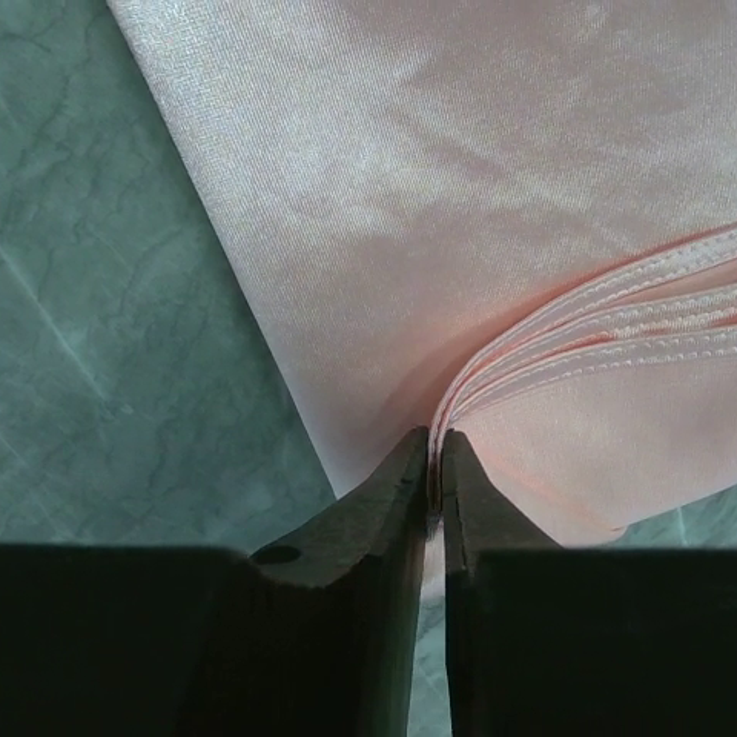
1. How far forward, along the gripper's axis, is the stacked hems at (598, 346) from the tips of the jaws?
1.0 inches
2. Which direction and how far sideways to align the fingertips with the stacked hems at (598, 346)?
right: 1.7 inches
